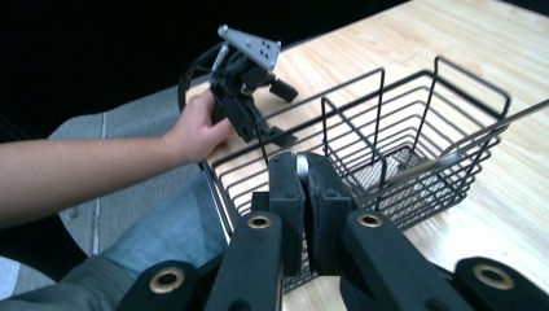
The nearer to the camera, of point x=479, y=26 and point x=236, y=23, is point x=479, y=26.
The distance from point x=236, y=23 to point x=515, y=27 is 1042 millimetres.
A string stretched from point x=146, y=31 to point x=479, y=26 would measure 1121 millimetres.
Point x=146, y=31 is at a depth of 1132 millimetres.
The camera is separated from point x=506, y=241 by 259 millimetres.
